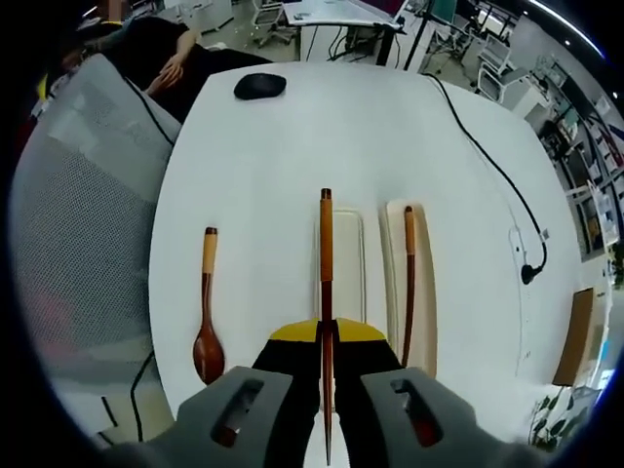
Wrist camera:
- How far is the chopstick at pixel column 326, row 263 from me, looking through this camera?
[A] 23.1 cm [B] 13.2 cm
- B
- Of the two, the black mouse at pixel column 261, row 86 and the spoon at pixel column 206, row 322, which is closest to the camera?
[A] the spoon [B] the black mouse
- A
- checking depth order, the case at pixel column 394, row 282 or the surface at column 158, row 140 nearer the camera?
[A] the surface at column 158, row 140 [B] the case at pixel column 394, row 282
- B
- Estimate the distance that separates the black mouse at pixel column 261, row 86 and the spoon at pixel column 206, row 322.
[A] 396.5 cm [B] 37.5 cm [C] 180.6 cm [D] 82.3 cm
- B
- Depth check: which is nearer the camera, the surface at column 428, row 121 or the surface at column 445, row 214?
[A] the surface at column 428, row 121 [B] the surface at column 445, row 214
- B
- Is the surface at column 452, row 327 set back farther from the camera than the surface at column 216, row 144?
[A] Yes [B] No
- B
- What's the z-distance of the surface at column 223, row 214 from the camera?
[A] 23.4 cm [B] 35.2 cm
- A
